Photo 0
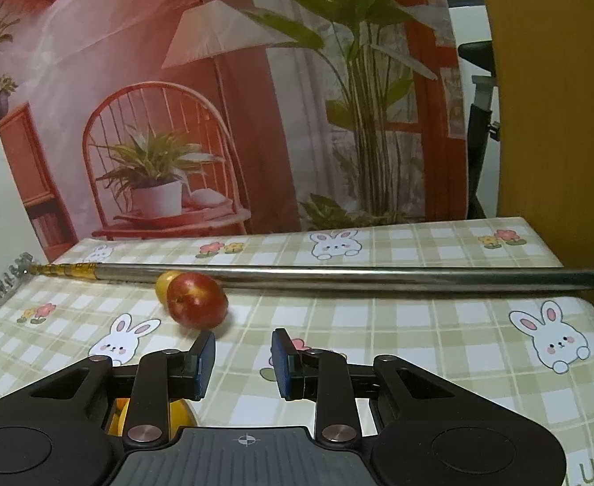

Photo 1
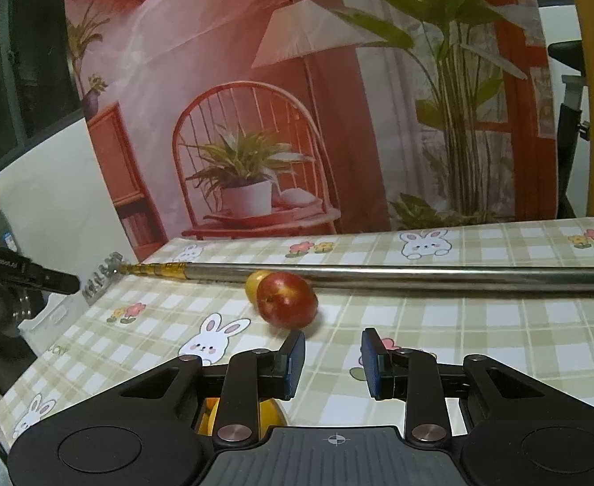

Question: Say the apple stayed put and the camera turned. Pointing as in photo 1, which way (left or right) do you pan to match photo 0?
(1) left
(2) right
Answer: 2

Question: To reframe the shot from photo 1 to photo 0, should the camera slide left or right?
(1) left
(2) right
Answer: 2

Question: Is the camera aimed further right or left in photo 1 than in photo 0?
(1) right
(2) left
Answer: 2

